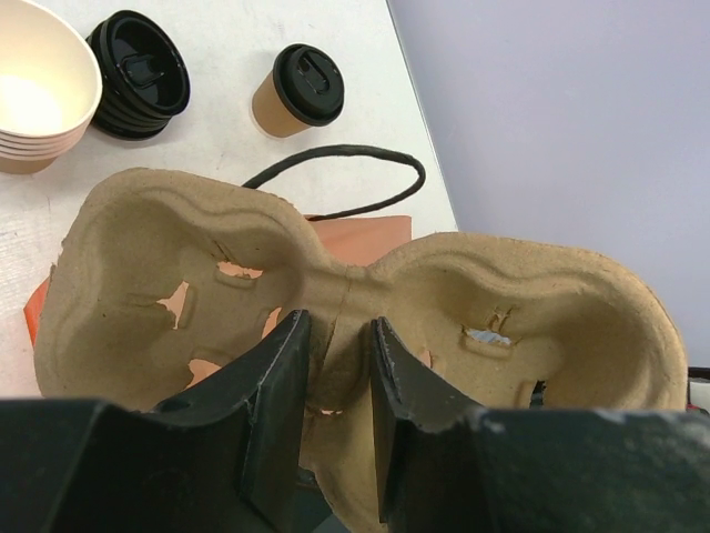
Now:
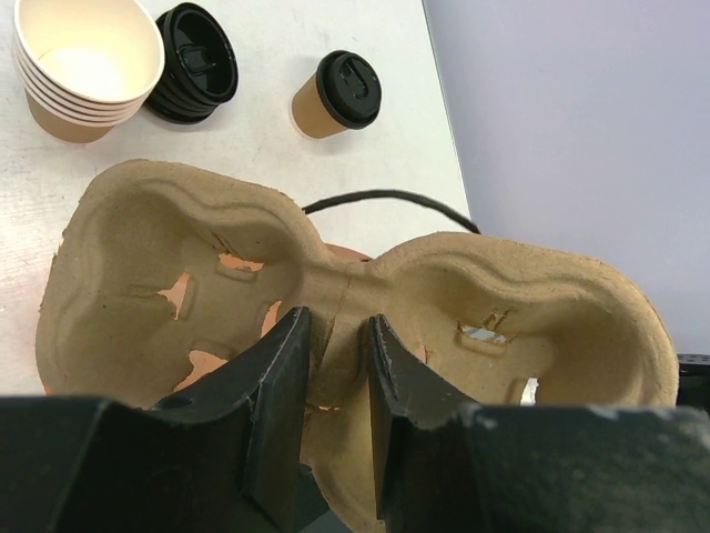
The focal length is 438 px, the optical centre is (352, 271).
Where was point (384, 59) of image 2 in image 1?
[344, 44]
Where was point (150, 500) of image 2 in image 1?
on the gripper
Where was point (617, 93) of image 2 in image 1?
[586, 62]
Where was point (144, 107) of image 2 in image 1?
[91, 127]
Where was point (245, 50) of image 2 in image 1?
[196, 52]
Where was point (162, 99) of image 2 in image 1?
[109, 117]
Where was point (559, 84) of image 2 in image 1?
[527, 56]
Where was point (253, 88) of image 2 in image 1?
[209, 91]
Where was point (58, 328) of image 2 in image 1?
moved
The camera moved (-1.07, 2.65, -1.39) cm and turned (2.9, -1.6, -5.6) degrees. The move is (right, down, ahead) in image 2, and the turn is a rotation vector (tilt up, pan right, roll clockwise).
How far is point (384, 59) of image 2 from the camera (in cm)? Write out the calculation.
Match in image 1: (344, 44)
Lens distortion: small
Without the rotation = (344, 44) rotated by (-2.9, 1.6, 5.6) degrees = (377, 72)
Shift in y = 72 - 59 = 13 px
Pixels from centre = 72 - 271 = -199 px
Depth = (focal length × move down - pixels from centre × move ahead) / shift = (438 × 2.65 - (-199) × (-1.39)) / 13 = (1160.7 - 276.61) / 13 = 884.09 / 13 = 68.0 cm
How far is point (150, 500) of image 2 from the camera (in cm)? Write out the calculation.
Match in image 1: it moves with the camera, so can't triangulate
Depth ≈ 4.4 cm
